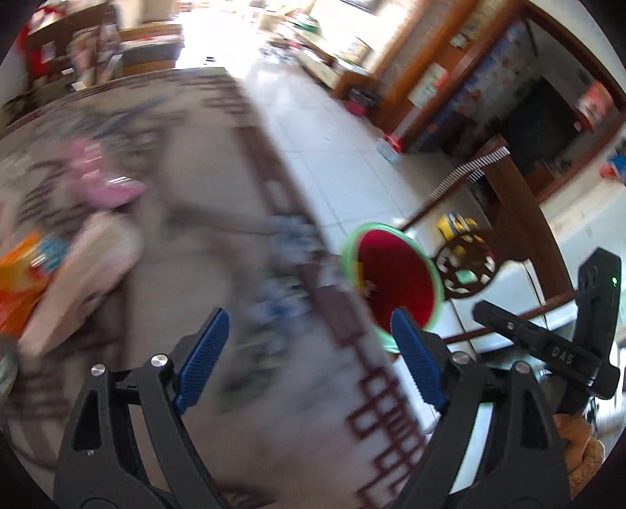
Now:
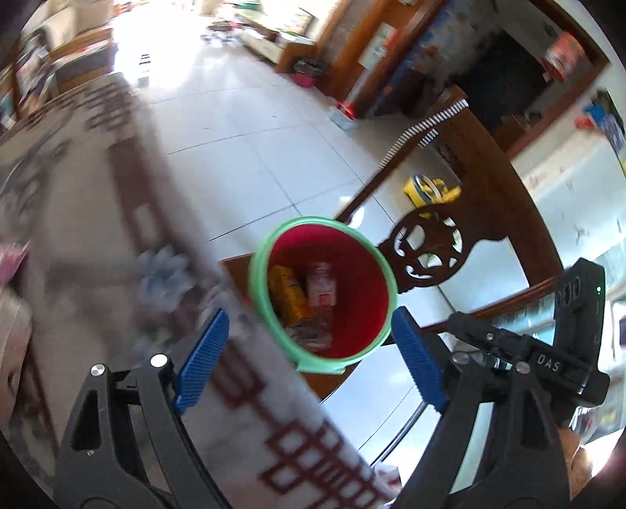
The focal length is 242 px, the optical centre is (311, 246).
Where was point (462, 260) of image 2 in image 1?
[492, 278]
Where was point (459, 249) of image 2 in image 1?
[490, 269]
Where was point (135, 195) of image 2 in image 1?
[265, 171]
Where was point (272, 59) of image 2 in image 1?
[328, 84]
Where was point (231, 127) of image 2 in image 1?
[288, 142]
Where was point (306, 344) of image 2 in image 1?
hidden
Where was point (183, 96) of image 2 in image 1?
hidden
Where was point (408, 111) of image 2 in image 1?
[448, 151]
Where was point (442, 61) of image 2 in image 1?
[484, 105]
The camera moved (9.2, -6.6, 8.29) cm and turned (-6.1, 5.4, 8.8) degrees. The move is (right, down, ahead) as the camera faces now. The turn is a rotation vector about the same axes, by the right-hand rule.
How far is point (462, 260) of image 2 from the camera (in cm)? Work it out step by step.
Same point in image 1: (492, 278)
Lens distortion: too large to triangulate
Depth by eye ≈ 41.5 cm
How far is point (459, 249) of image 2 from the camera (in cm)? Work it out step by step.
Same point in image 1: (490, 269)
Lens distortion: too large to triangulate
Depth by eye ≈ 42.8 cm
